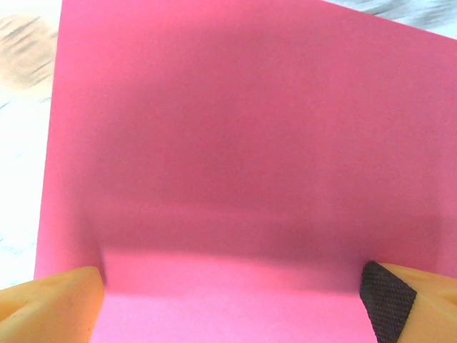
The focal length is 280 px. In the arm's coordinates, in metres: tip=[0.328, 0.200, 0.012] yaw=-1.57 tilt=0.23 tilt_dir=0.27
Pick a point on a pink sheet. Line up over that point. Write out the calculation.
Pink sheet: pixel (246, 149)
Where the gripper would land: (234, 275)
Offset right in the picture ≈ 0.005 m
Offset up in the picture ≈ 0.042 m
Picture right, in the arm's axes = (cos(yaw), sin(yaw)) = (cos(-1.57), sin(-1.57)) = (0.001, -1.000)
Picture up, in the arm's axes = (-sin(yaw), cos(yaw)) = (1.000, 0.001)
Move = offset right · picture right + offset up · picture up = 0.005 · (0.001, -1.000) + 0.042 · (1.000, 0.001) = (0.042, -0.005) m
Goal = tip + move = (0.328, 0.200) + (0.042, -0.005) = (0.370, 0.195) m
Length of the move = √(0.042² + (-0.005)²) = 0.042 m
Lined up already (within 0.02 m)? 0.042 ≥ 0.02, so no
